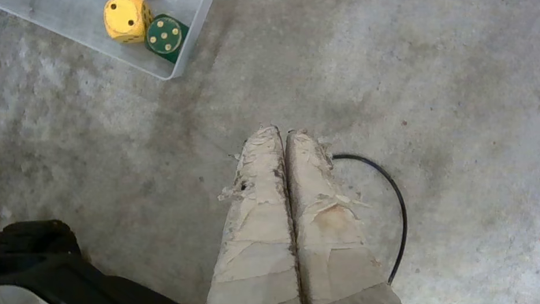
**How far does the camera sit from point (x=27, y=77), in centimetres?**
53.5 cm.

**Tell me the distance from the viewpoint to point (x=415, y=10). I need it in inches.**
20.7 in.

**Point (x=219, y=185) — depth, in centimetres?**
54.5 cm.

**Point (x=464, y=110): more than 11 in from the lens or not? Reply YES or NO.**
YES.

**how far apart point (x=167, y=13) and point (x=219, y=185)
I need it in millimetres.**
256 mm.

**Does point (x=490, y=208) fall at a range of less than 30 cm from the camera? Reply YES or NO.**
NO.

